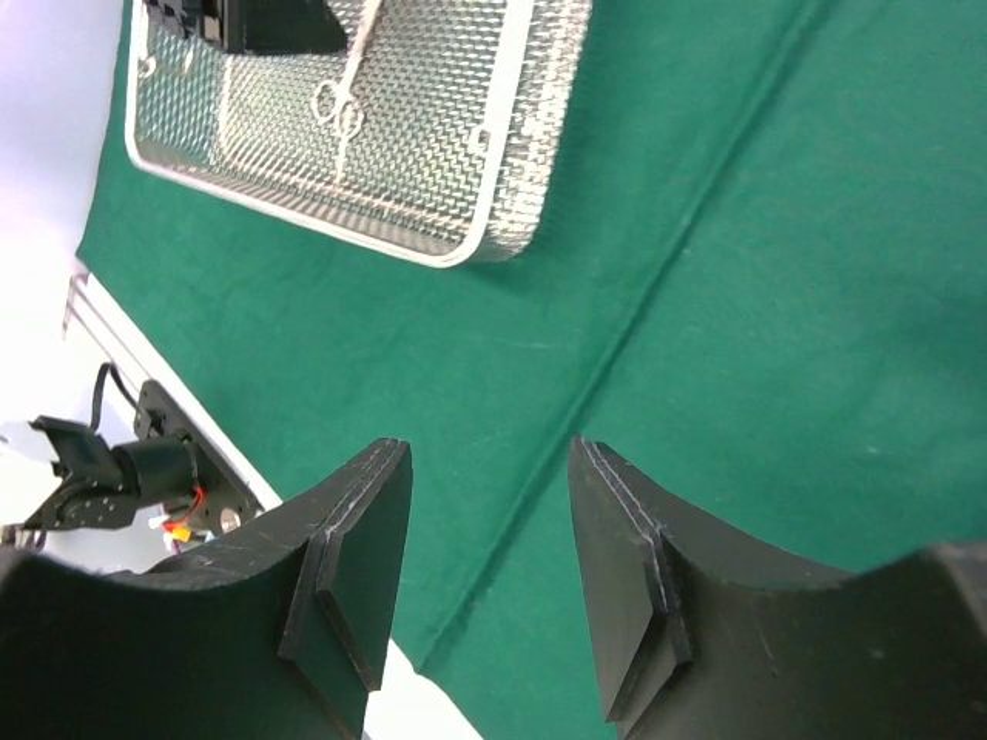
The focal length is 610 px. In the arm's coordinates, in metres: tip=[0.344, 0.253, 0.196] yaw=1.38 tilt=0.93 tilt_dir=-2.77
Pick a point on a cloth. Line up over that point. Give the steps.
Cloth: pixel (742, 301)
Where the gripper would land: (701, 369)
Offset right in the picture: about 0.018 m
Offset up in the picture: about 0.034 m
Picture right, in the arm's axes = (cos(yaw), sin(yaw)) = (cos(1.38), sin(1.38)) = (0.190, 0.982)
Picture up, in the arm's axes = (-sin(yaw), cos(yaw)) = (-0.982, 0.190)
Move = offset right * picture right + offset up * picture up = 0.018 * (0.190, 0.982) + 0.034 * (-0.982, 0.190) = (-0.030, 0.024) m
Target = tip + move = (0.344, 0.253) + (-0.030, 0.024) = (0.314, 0.277) m
Distance to move = sqrt((-0.030)^2 + 0.024^2) = 0.038 m
Already lined up (within 0.02 m)? 0.038 >= 0.02, so no
